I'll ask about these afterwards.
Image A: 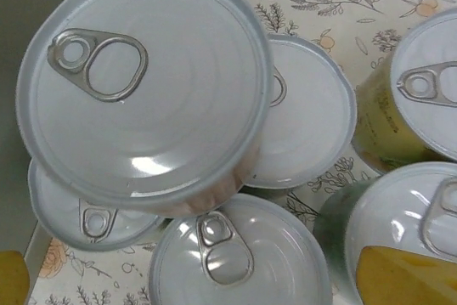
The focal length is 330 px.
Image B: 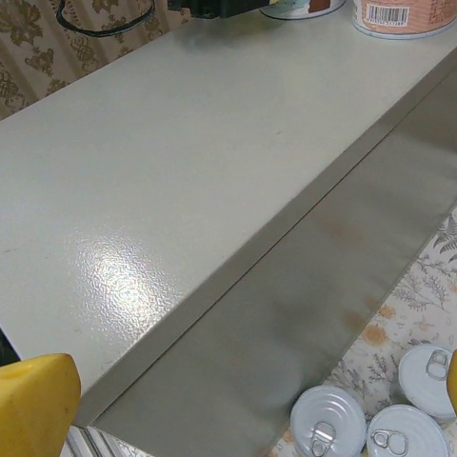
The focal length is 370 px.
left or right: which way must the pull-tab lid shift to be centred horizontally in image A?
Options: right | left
right
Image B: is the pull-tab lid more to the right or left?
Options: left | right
right
